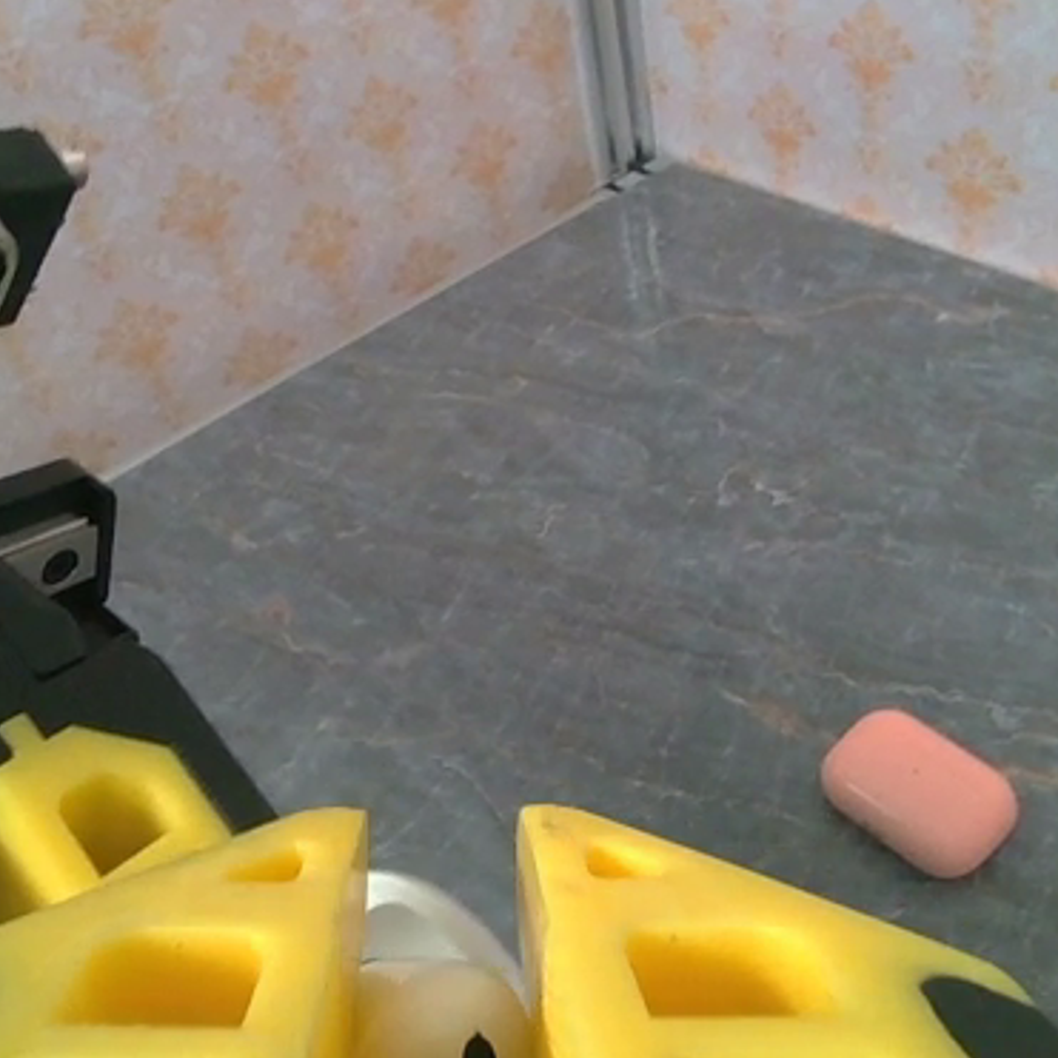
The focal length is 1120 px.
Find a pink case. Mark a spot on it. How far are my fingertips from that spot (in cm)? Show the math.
Where the fingertips would meet: pixel (449, 857), depth ≈ 9.3 cm
Pink case: pixel (899, 777), depth ≈ 38.0 cm
Forward = object depth - fingertip depth = 38.0 - 9.3 = 28.7 cm
Right of the fingertips ≈ 15.6 cm
Down from the fingertips ≈ 8.1 cm
Total distance = sqrt(forward^2 + right^2 + down^2) = sqrt(28.7^2 + 15.6^2 + 8.1^2) = 33.7 cm
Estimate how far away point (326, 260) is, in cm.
78.5
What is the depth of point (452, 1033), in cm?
8.4
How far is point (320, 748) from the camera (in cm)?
47.3
